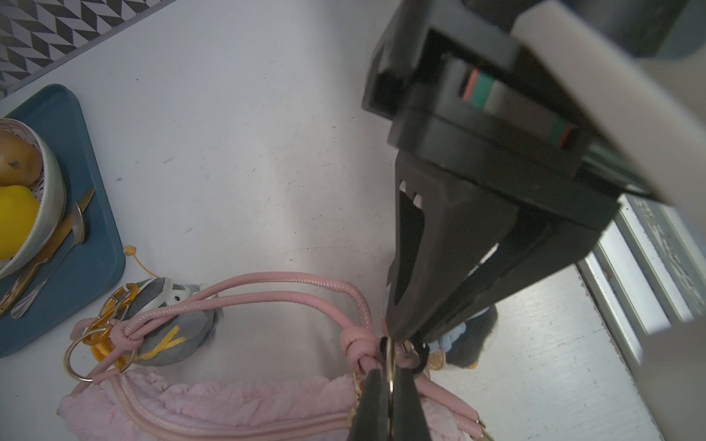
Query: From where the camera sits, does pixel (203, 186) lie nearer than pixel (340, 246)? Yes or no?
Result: no
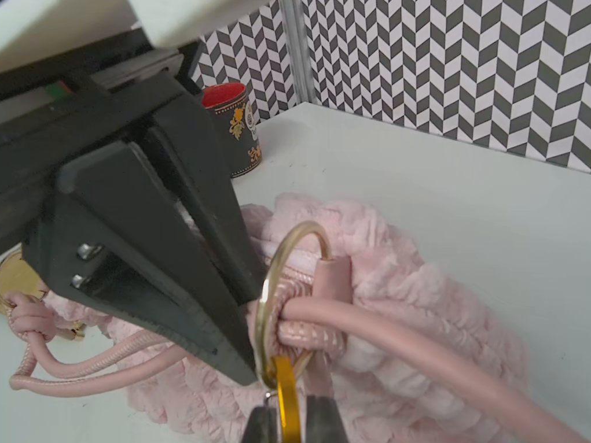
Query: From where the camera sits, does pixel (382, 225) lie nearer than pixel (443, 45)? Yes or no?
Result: yes
